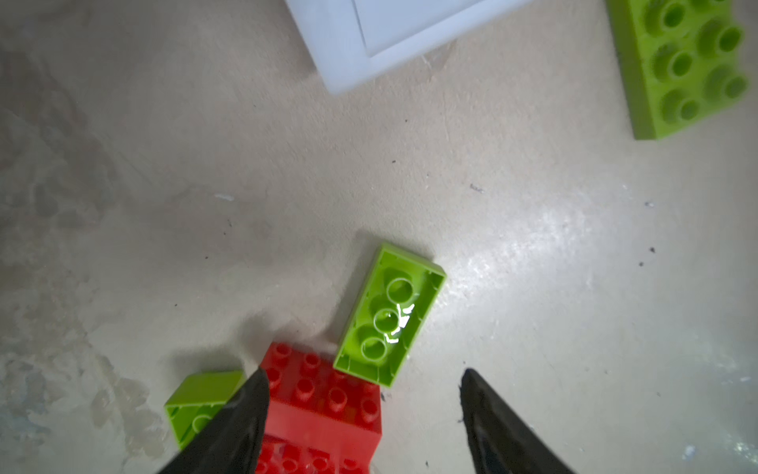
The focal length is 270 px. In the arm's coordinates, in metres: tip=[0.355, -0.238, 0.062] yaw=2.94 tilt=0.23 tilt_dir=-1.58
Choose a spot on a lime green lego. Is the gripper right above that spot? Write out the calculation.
Lime green lego: pixel (203, 392)
Where the gripper would land: (365, 318)
Error right in the picture ≈ -0.081 m
Error up in the picture ≈ -0.036 m
Picture right, in the arm's axes = (cos(yaw), sin(yaw)) = (cos(2.94), sin(2.94)) = (-0.980, 0.200)
Picture up, in the arm's axes = (-sin(yaw), cos(yaw)) = (-0.200, -0.980)
Move = error right × picture right + error up × picture up = -0.081 × (-0.980, 0.200) + (-0.036) × (-0.200, -0.980) = (0.087, 0.019) m
Goal = tip + move = (0.355, -0.238) + (0.087, 0.019) = (0.442, -0.219) m
Length of the move = √(0.087² + 0.019²) = 0.089 m
Lined up (within 0.02 m)? 0.089 ≥ 0.02, so no
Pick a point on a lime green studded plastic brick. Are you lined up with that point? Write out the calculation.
Lime green studded plastic brick: pixel (677, 38)
Where the gripper would land: (365, 318)
Error right in the picture ≈ 0.116 m
Error up in the picture ≈ 0.111 m
Picture right, in the arm's axes = (cos(yaw), sin(yaw)) = (cos(2.94), sin(2.94)) = (-0.980, 0.200)
Picture up, in the arm's axes = (-sin(yaw), cos(yaw)) = (-0.200, -0.980)
Move = error right × picture right + error up × picture up = 0.116 × (-0.980, 0.200) + 0.111 × (-0.200, -0.980) = (-0.136, -0.086) m
Goal = tip + move = (0.355, -0.238) + (-0.136, -0.086) = (0.219, -0.324) m
Length of the move = √((-0.136)² + (-0.086)²) = 0.161 m
Lined up (within 0.02 m)? 0.161 ≥ 0.02, so no
